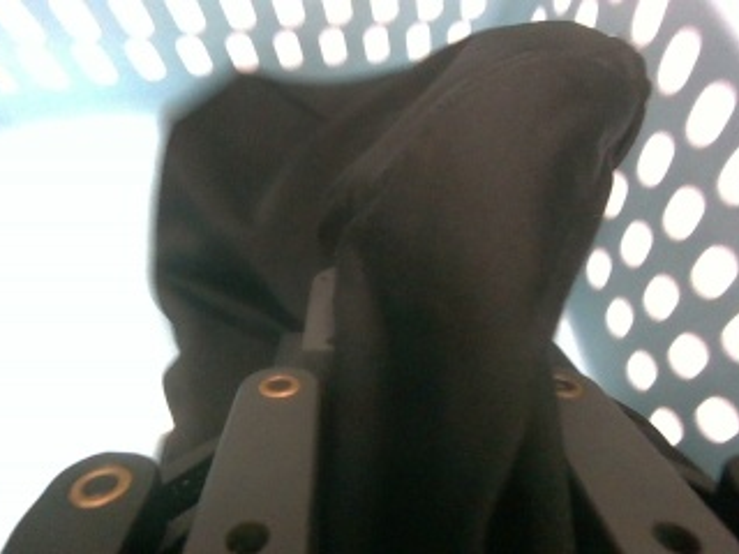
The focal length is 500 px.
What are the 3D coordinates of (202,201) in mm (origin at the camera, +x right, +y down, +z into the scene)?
(-50, -22, 146)

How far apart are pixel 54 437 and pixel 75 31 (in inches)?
4.29

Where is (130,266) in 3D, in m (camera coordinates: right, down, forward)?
(-0.069, -0.003, 0.141)

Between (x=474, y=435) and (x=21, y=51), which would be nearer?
(x=474, y=435)

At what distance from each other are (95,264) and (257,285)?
5.2 cm

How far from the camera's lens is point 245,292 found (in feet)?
0.423

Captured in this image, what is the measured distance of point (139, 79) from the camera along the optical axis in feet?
0.493

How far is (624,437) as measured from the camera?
0.213 feet

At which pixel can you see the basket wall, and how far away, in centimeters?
[717,236], 11.2 centimeters

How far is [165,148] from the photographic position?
0.157 metres

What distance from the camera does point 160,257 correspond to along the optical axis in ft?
0.453

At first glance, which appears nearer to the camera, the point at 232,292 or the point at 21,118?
the point at 232,292

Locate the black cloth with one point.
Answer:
[467, 218]

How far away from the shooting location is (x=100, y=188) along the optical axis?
5.90 inches

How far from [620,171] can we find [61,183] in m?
0.160

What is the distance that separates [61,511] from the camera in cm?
5.2

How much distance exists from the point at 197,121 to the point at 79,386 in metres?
0.089

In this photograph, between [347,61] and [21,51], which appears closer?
[21,51]

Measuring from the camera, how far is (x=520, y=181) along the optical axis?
0.081 meters
